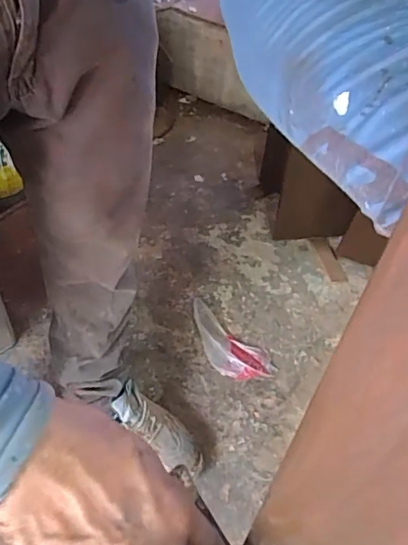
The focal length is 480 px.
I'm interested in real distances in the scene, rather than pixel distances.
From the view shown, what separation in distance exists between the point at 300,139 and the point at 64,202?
40.6 centimetres

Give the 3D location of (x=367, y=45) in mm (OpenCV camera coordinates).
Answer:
(64, -89, 187)

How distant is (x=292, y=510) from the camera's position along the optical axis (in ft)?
0.712

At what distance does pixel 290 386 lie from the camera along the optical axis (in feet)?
3.353

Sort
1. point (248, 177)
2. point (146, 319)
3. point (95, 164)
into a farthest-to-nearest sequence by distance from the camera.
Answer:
point (248, 177), point (146, 319), point (95, 164)

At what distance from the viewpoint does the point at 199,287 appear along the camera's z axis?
1.196 meters

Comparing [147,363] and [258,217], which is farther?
[258,217]

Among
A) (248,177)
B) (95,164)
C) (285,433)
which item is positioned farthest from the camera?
(248,177)

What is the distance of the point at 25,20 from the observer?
0.412 m

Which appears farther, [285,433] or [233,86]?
[233,86]

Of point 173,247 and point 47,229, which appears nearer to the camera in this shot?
point 47,229

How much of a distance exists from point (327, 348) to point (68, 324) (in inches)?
24.03

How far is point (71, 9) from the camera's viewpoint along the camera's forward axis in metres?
0.437

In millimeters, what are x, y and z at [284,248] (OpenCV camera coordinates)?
(228, -69, 1354)

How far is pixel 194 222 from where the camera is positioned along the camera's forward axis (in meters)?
1.402

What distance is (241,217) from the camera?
143.3cm

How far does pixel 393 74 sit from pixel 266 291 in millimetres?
1057

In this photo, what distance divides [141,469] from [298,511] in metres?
0.078

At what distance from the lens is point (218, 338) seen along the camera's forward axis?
1.081 m

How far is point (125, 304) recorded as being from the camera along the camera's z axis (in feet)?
2.437

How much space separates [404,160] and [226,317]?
0.987 meters

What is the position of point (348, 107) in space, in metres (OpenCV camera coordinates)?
(0.055, -0.063, 0.184)

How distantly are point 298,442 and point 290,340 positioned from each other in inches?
37.18
